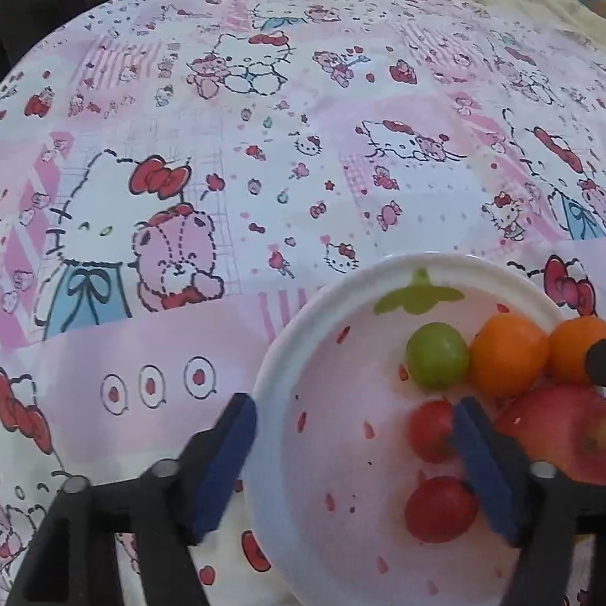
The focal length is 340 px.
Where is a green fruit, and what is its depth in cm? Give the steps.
Pixel: (435, 348)
Edge pixels: (437, 322), (437, 389)
Size in the image = 389 - 322 = 67 px
Real size ≈ 3.2 cm
Depth = focal length · real size / size in the image = 340 · 3.2 / 67 = 16.2 cm
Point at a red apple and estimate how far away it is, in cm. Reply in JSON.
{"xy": [564, 426], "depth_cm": 10.9}
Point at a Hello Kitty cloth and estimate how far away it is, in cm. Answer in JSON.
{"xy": [193, 156], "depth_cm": 17.7}
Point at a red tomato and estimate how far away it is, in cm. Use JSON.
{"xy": [441, 508], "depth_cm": 12.4}
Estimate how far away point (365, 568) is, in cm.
12.5
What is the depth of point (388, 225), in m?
0.181
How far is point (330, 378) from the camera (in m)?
0.154
